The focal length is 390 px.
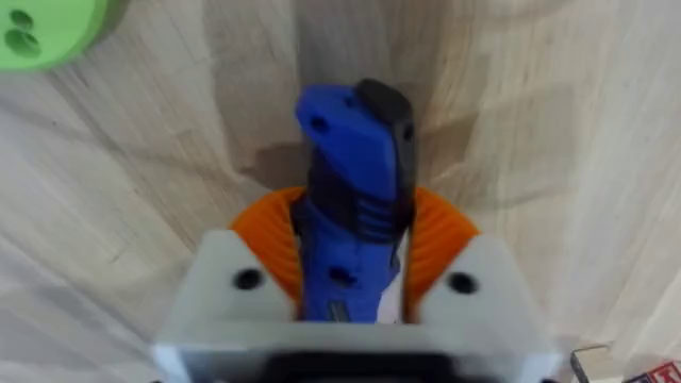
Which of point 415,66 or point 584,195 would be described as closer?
point 415,66

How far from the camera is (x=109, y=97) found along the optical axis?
0.169 metres

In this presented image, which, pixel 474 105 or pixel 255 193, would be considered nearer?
pixel 474 105

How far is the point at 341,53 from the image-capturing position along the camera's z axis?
0.535 ft

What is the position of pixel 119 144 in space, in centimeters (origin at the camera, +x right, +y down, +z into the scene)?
(-10.7, -2.0, 18.5)

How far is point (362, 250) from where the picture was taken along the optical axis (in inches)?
6.89

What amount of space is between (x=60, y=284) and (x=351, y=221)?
0.691ft

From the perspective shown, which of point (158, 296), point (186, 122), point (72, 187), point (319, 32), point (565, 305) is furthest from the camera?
point (565, 305)

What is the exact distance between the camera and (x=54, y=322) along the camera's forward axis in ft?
0.921

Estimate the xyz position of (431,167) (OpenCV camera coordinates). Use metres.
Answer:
(0.046, -0.010, 0.208)

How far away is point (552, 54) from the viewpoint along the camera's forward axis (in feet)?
0.558

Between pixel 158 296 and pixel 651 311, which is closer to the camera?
pixel 158 296

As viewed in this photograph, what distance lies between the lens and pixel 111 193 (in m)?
0.204

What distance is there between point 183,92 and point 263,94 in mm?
34

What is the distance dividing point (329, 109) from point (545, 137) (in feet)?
0.385

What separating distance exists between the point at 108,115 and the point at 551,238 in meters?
0.264

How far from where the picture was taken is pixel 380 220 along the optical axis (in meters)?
0.168

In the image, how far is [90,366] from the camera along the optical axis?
32.8 cm

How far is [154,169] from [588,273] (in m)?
0.299

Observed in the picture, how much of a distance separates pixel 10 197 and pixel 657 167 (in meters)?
0.350

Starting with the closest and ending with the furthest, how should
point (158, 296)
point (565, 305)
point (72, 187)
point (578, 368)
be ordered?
1. point (72, 187)
2. point (158, 296)
3. point (565, 305)
4. point (578, 368)

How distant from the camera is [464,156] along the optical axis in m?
0.204

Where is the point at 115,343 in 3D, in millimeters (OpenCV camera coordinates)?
(-181, 124, 306)
